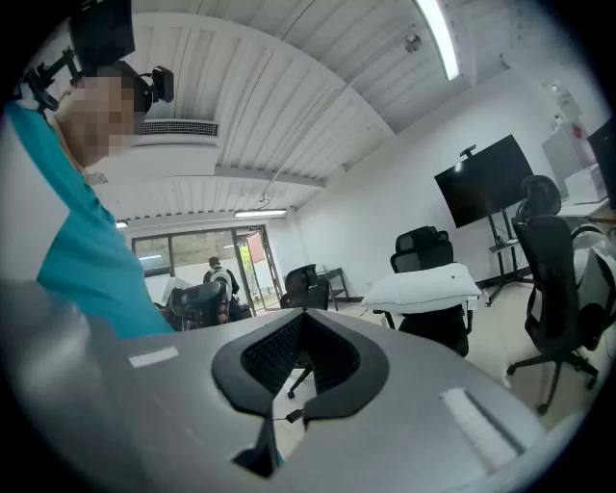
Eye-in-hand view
[INFO] camera proximity the surface at (309,179) vs the surface at (282,123): The surface at (282,123)
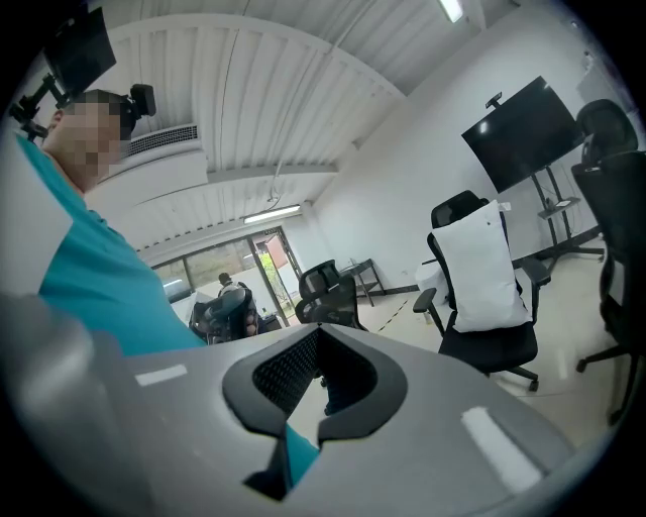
[INFO] camera proximity the surface at (421,253) vs the surface at (329,154): The surface at (421,253)
